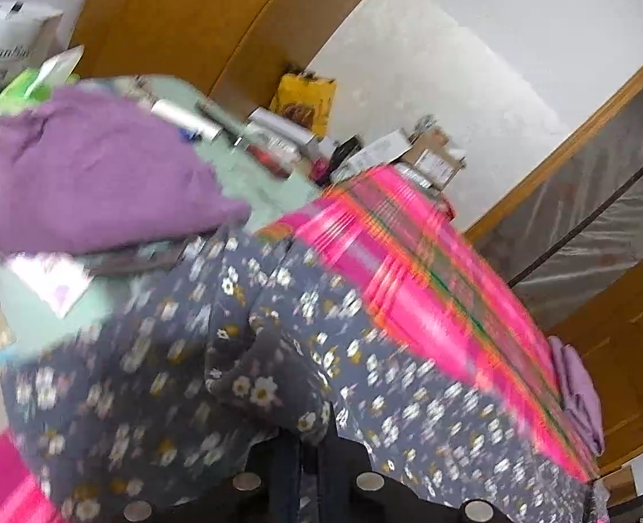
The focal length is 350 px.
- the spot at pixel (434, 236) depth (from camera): 20 inches
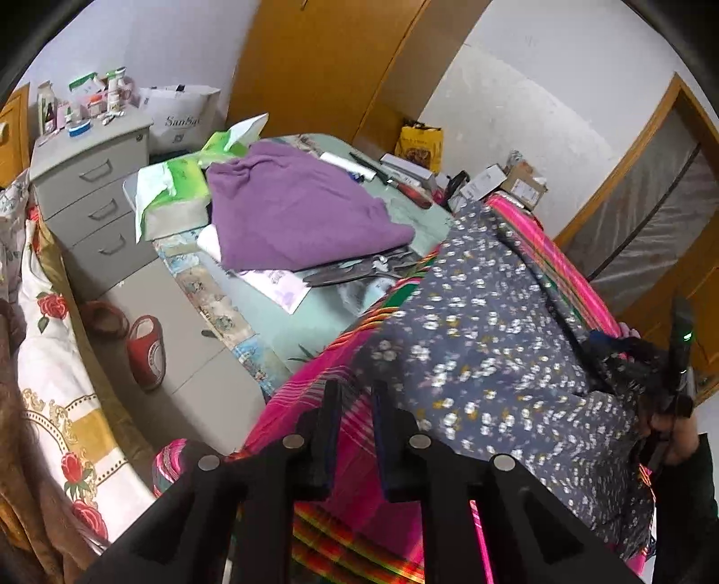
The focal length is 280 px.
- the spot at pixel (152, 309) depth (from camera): 30 inches
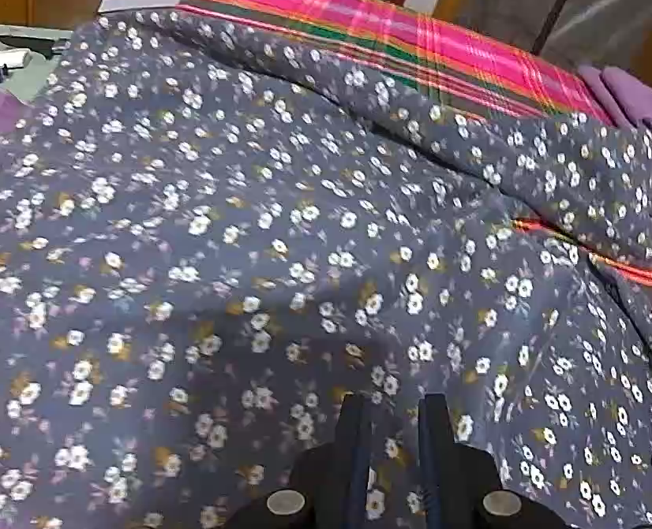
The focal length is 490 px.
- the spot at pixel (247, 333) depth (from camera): 8 inches
